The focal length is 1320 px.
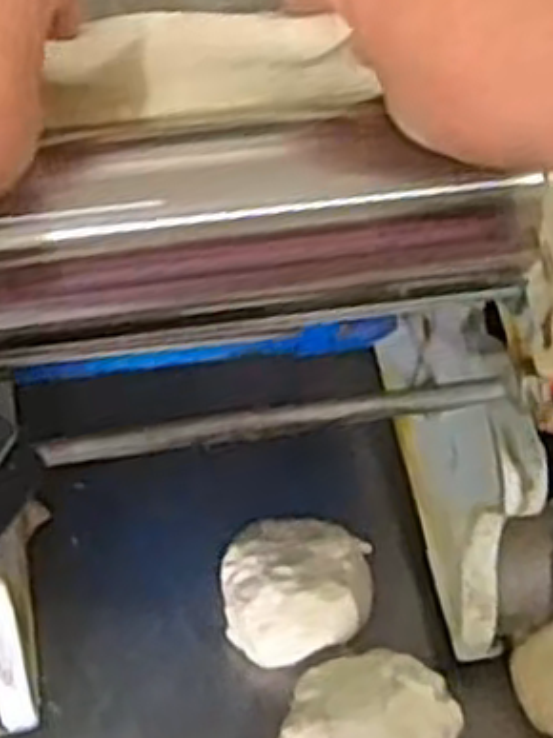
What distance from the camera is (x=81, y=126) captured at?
405mm

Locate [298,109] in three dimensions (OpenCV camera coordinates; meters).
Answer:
(0.007, -0.079, 0.409)

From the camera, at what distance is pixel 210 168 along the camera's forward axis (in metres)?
0.41

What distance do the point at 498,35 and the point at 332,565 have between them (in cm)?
37.3

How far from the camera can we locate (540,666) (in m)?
0.62

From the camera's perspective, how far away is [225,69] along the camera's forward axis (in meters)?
0.40

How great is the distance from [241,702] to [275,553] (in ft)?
0.24

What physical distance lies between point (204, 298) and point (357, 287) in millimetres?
51

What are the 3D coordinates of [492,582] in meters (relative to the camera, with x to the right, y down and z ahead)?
(0.097, 0.096, 0.586)

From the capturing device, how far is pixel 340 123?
1.344ft

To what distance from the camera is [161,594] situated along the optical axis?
657 mm

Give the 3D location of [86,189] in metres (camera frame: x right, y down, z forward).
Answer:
(-0.059, -0.055, 0.410)

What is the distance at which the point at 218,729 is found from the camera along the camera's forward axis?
0.62 m

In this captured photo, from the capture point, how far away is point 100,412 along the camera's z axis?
29.13 inches

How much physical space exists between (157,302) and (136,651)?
0.876 ft

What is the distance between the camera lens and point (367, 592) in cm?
64.4

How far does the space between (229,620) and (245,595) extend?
16mm

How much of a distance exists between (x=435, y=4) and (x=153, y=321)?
165 mm
